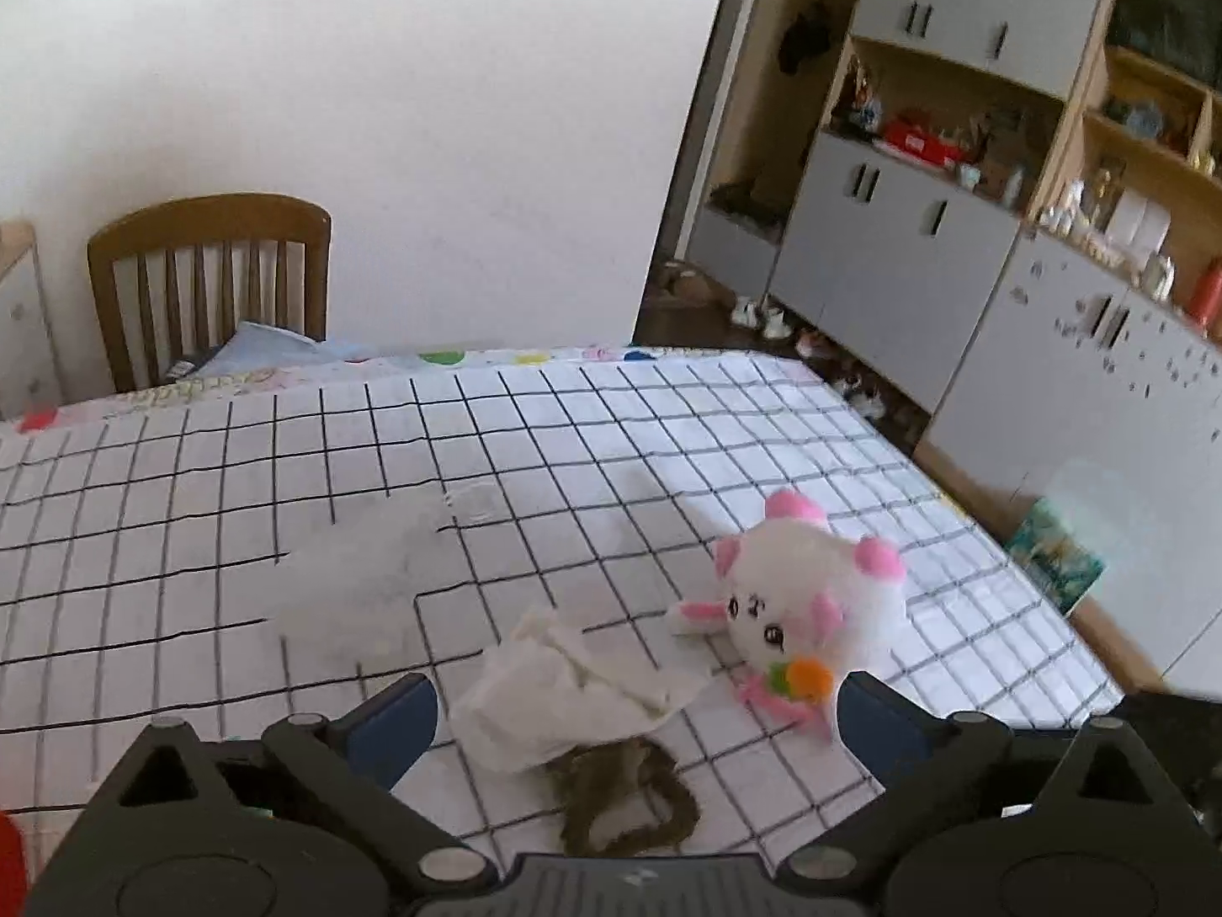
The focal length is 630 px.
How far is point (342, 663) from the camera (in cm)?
29.1
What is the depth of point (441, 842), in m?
0.064
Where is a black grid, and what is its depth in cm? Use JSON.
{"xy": [123, 539], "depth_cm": 30.0}
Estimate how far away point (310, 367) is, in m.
0.474
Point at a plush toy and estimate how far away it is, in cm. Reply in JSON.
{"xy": [815, 604], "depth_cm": 29.4}
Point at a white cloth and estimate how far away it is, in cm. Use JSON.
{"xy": [544, 698], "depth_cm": 25.4}
